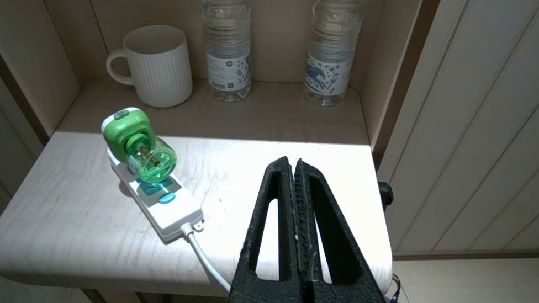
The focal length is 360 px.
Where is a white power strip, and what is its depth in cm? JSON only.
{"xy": [170, 207], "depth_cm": 42.7}
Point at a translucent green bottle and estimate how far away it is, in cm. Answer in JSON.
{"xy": [136, 147], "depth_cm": 40.7}
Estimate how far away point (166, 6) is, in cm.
56.0
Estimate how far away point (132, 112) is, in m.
0.407
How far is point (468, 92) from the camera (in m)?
0.550
